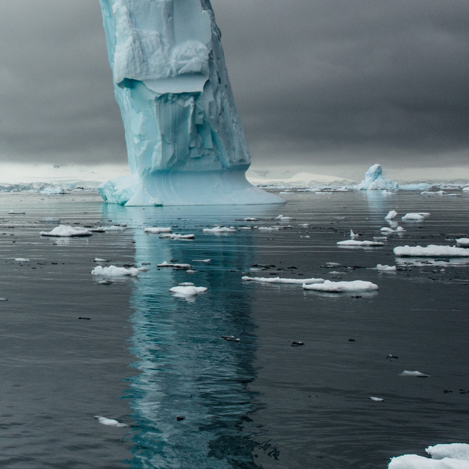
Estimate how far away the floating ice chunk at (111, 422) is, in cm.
457.8
